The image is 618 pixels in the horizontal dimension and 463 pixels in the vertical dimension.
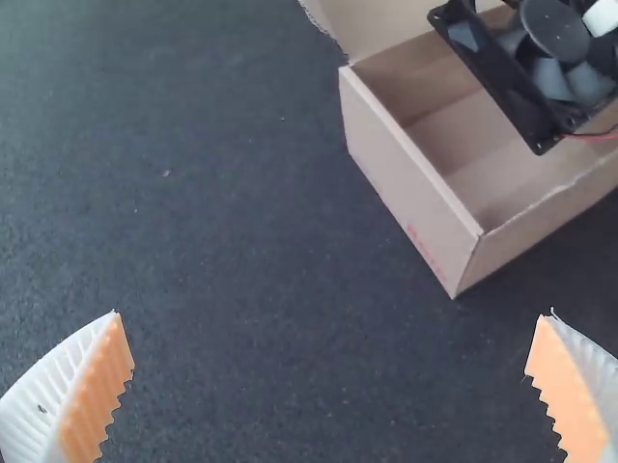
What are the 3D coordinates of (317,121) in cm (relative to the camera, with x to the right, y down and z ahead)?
(-1.2, -8.8, 38.2)

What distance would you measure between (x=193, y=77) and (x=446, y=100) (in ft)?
0.68

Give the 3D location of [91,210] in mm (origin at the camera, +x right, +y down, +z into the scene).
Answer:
(-183, -23, 365)

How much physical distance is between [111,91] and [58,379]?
0.38 meters

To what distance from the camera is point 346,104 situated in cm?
31.4

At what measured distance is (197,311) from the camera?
0.33 metres

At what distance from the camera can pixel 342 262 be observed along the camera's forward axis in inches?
13.20

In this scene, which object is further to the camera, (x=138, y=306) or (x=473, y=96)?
(x=473, y=96)

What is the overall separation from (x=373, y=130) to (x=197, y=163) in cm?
14.5

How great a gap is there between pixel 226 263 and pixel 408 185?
13.0 centimetres

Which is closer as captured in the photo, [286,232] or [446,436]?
[446,436]

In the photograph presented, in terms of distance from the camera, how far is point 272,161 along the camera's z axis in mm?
370

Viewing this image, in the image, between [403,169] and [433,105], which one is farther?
[433,105]

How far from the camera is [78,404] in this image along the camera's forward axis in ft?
0.30

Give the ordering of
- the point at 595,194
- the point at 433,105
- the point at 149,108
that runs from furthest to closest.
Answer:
the point at 149,108 → the point at 433,105 → the point at 595,194

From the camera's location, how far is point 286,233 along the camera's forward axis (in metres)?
0.35

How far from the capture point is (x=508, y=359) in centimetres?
30.2

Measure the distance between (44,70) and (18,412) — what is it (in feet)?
1.56

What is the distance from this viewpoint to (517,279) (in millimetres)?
322

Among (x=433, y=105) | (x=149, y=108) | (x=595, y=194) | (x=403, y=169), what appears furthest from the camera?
(x=149, y=108)

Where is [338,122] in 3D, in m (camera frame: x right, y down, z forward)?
(0.004, -0.086, 0.380)

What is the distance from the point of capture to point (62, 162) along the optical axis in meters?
0.39

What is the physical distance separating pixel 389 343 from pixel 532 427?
0.10 meters
